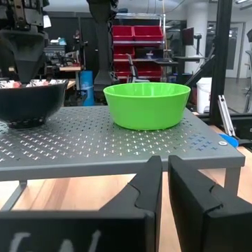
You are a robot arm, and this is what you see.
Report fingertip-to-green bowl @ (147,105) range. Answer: approx. 16 cm
